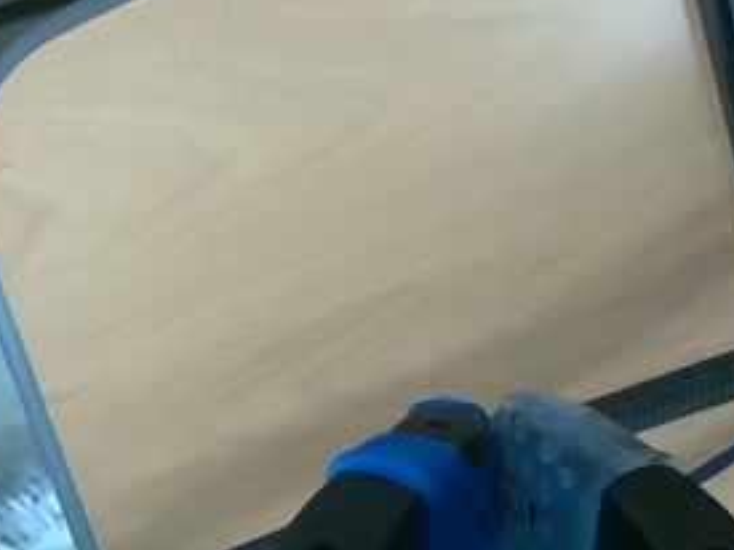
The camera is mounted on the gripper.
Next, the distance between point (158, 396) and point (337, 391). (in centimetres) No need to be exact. 6 cm
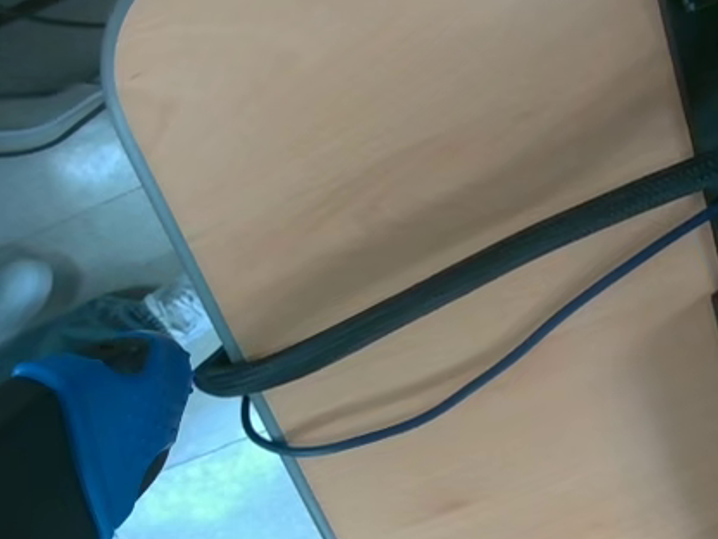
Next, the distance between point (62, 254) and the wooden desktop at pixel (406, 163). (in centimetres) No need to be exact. 94 cm
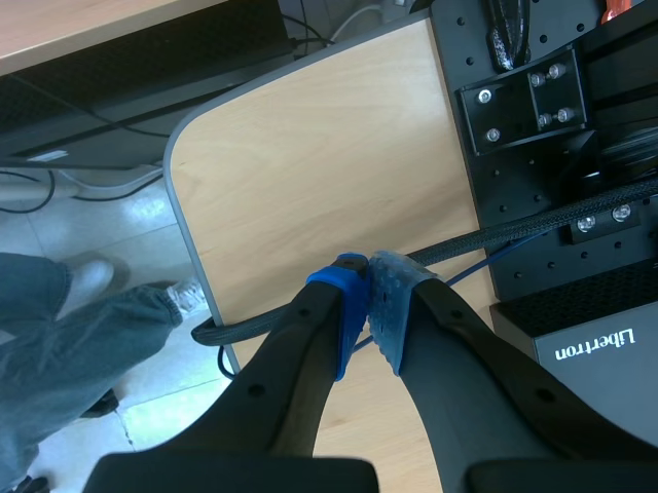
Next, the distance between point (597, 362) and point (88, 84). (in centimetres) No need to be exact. 57 cm
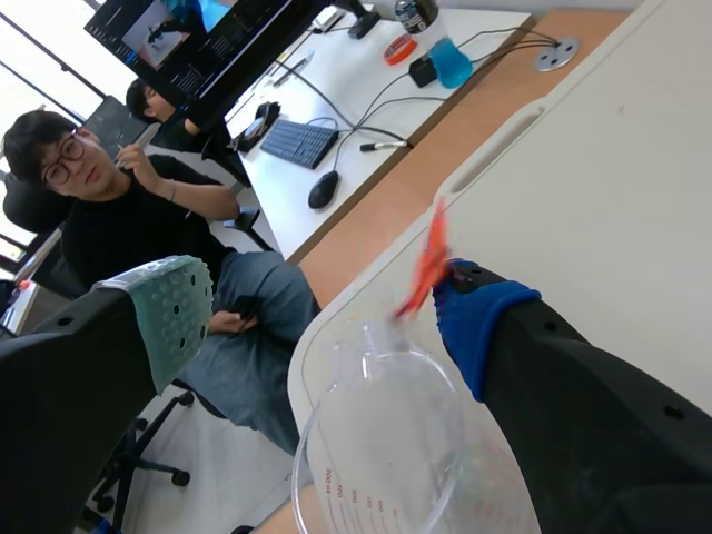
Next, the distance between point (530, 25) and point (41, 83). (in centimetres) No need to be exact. 313 cm
